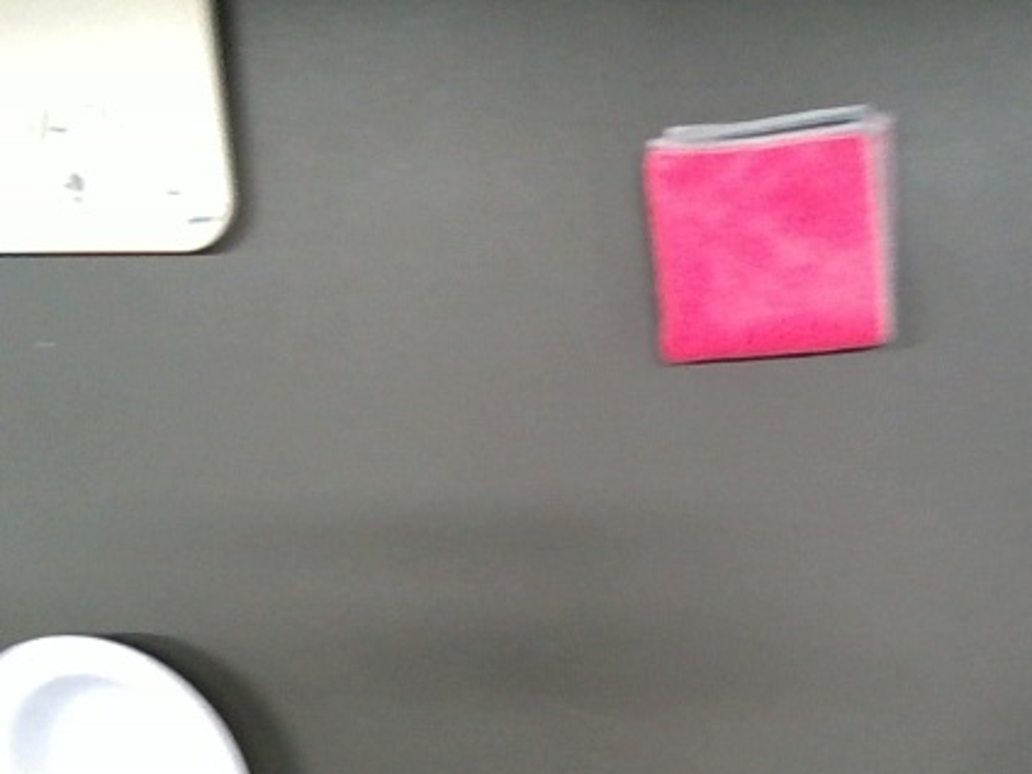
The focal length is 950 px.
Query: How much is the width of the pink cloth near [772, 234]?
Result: about 12.3 centimeters
